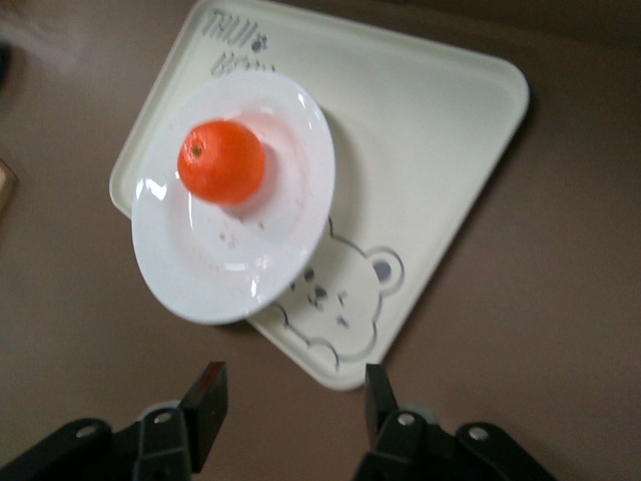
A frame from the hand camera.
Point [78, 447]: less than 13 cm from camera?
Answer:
Yep
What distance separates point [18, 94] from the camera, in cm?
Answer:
The distance between the lens and point [18, 94] is 62.8 cm.
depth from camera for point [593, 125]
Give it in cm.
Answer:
Point [593, 125] has a depth from the camera of 24.6 cm.
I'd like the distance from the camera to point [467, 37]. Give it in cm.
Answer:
The distance between the camera and point [467, 37] comes out to 29.4 cm.
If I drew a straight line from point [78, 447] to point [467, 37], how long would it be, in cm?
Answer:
Point [467, 37] lies at a distance from point [78, 447] of about 33.5 cm.
